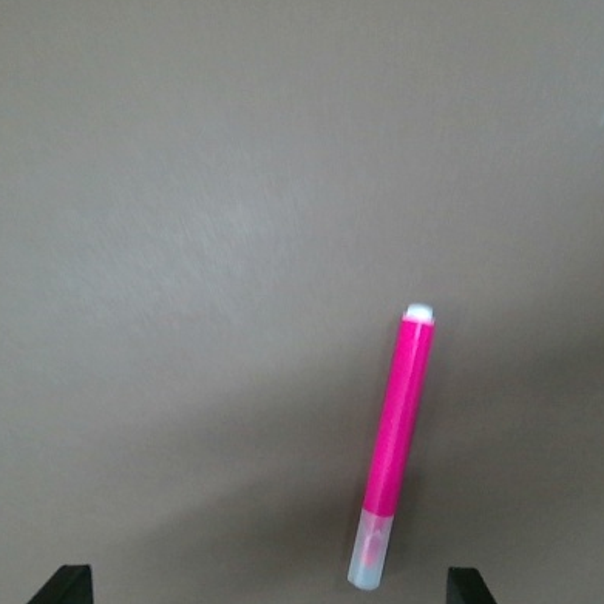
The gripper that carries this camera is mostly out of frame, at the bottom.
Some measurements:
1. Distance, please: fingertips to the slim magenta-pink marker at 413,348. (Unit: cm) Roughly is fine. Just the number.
14
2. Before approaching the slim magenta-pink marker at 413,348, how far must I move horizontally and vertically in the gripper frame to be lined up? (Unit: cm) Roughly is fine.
right by 6 and up by 6
